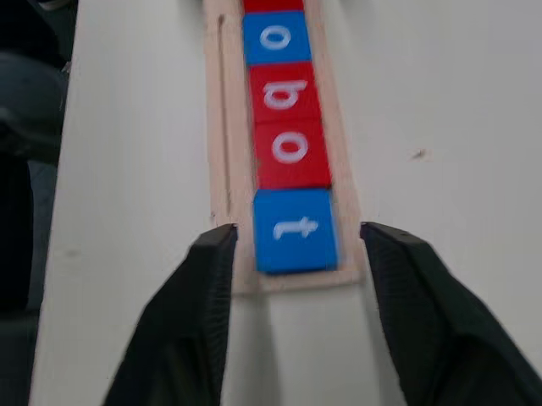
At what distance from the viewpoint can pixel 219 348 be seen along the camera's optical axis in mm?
78

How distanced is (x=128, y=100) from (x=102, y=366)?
0.372 feet

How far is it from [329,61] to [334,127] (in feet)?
0.113

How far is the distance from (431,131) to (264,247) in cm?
9.5

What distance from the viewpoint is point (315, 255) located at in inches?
4.78

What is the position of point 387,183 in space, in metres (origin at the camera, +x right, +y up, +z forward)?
(0.052, 0.009, 0.143)

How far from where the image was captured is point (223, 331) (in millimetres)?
89

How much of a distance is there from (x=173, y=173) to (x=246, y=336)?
0.240 ft

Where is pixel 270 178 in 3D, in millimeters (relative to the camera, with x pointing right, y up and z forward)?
(2, 10, 132)

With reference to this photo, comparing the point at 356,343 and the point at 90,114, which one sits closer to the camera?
the point at 356,343

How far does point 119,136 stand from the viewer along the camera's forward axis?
0.490 feet

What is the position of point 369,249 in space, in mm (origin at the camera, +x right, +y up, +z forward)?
(33, -14, 107)

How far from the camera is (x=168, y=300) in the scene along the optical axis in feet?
0.227

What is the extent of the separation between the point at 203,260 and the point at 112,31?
148mm

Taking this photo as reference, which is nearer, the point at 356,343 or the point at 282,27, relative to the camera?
the point at 356,343

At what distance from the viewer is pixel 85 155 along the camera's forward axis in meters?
0.147

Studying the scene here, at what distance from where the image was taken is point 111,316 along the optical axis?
12.7 centimetres

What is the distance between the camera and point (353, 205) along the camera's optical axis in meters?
0.137

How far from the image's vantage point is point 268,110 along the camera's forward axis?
0.462ft

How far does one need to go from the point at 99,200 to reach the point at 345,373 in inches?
4.69
